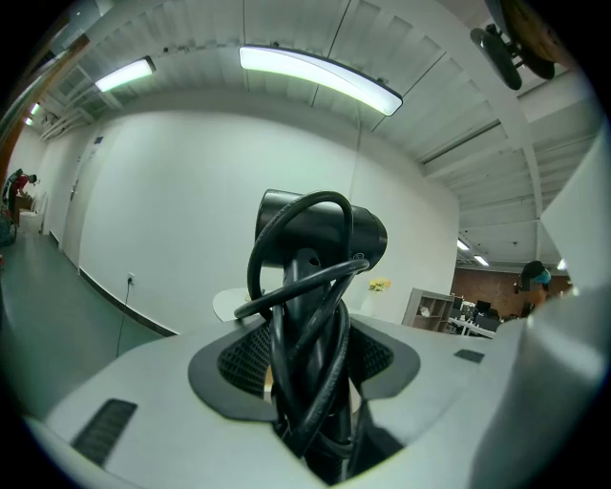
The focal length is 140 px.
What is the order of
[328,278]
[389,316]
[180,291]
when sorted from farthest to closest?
[389,316]
[180,291]
[328,278]

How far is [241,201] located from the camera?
102.4 cm

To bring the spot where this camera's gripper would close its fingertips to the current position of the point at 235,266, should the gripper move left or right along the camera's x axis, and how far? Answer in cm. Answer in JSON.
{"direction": "left", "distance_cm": 53.7}

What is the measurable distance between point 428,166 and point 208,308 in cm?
288.1

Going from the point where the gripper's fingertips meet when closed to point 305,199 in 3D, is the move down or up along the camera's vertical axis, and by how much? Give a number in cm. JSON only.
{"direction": "up", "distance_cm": 8.5}

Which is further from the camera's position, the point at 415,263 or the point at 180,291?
the point at 415,263

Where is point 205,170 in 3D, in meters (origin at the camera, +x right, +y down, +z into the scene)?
(-0.839, -0.619, 0.973)

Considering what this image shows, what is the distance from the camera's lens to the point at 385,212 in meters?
1.278

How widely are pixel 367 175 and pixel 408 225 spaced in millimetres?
686

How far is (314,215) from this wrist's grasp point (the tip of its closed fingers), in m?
0.079

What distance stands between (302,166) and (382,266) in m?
1.142

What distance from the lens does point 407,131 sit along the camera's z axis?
115.9 cm

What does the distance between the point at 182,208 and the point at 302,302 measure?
1.333 metres

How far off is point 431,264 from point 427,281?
220 millimetres

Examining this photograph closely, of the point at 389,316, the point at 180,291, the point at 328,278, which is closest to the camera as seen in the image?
the point at 328,278

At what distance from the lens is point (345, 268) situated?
0.311 feet

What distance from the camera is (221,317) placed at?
18.32 inches

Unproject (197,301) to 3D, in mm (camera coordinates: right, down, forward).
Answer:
(-856, 439, 924)

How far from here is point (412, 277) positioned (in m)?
1.331

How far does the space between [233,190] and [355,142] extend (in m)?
1.266

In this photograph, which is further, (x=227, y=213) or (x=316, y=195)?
(x=227, y=213)

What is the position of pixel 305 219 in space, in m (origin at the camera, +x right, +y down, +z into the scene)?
(-0.001, -0.021, 0.118)

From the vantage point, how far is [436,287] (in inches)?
56.52

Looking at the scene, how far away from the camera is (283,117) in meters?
1.123

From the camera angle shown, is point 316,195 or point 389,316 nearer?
point 316,195

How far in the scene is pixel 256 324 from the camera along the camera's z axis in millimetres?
90

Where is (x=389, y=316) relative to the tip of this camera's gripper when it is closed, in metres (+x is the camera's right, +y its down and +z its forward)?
(0.825, 0.668, 1.140)
